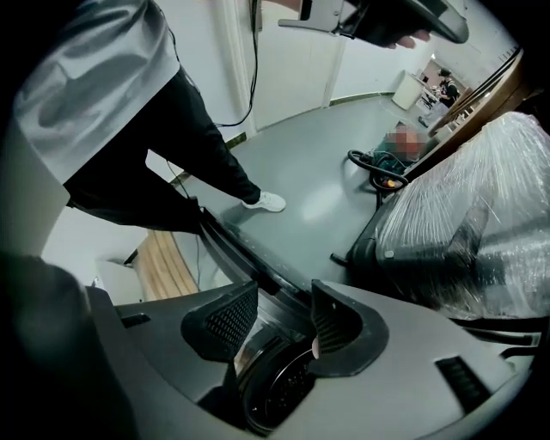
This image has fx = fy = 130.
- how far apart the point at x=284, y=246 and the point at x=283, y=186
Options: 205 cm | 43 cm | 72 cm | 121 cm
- 43 cm
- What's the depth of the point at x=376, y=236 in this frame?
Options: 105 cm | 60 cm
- 60 cm
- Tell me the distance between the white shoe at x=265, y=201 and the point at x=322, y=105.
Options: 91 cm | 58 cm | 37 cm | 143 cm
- 143 cm
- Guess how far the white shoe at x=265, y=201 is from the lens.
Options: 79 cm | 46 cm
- 79 cm
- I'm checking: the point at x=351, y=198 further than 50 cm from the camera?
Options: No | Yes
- Yes
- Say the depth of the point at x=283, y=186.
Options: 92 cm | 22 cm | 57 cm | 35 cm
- 92 cm
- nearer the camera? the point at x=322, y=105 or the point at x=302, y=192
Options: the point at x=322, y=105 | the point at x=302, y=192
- the point at x=302, y=192
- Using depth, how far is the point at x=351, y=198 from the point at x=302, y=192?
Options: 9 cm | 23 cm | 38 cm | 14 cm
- 38 cm
